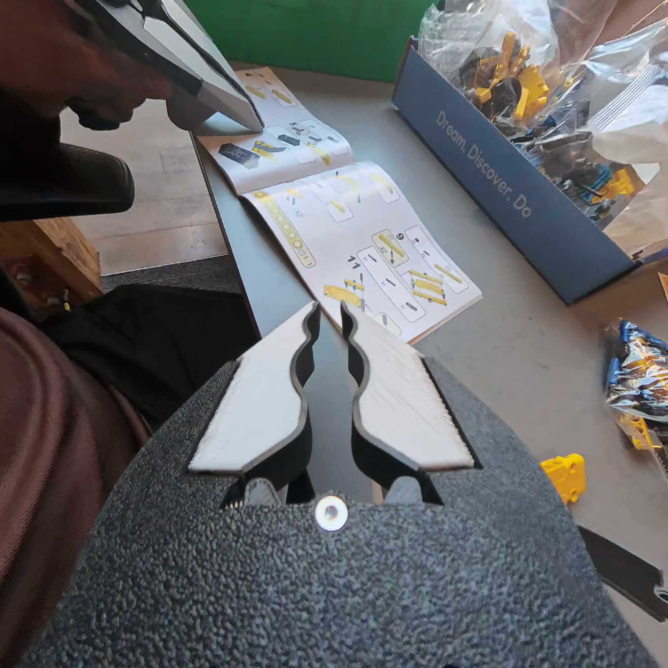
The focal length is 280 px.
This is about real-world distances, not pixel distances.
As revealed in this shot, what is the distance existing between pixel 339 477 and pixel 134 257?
111.8 centimetres

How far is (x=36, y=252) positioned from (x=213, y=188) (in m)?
0.779

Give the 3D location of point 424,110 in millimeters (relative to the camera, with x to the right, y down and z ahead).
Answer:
(101, -249, 312)

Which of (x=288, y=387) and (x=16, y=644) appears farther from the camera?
(x=16, y=644)

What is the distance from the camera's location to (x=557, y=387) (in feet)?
0.676

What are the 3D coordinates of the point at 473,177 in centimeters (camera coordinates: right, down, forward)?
(14.3, -15.9, 28.6)

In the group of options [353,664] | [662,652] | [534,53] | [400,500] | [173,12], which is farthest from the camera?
[534,53]

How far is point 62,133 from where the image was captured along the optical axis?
1.171 m

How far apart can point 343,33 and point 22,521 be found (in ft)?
1.641

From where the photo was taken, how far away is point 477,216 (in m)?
0.284

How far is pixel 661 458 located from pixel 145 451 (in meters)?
0.298

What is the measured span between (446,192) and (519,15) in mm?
150

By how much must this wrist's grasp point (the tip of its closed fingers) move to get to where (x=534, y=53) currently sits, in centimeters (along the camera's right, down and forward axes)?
(19.0, -25.1, 11.3)

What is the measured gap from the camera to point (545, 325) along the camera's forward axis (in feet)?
0.763

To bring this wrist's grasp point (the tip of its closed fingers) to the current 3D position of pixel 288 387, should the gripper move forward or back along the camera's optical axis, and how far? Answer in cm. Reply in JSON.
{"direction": "back", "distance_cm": 6.8}

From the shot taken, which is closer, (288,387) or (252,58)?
(288,387)

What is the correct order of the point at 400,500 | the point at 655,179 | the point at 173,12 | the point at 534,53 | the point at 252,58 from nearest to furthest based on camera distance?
the point at 400,500 → the point at 655,179 → the point at 173,12 → the point at 534,53 → the point at 252,58

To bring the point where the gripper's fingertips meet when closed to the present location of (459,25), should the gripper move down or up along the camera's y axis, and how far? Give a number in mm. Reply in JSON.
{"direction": "up", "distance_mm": 303}

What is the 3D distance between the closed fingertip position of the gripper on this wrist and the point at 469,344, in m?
0.119

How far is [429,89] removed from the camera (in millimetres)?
297

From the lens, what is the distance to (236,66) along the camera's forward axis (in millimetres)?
329

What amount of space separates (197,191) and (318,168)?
1132mm

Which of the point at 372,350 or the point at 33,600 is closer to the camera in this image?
the point at 372,350

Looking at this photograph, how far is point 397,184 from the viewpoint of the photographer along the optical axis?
0.282 metres

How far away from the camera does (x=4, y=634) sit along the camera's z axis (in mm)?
112

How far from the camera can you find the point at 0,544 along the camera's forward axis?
117 millimetres

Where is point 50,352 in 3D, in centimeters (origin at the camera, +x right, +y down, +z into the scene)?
(-18.3, 1.2, 18.1)
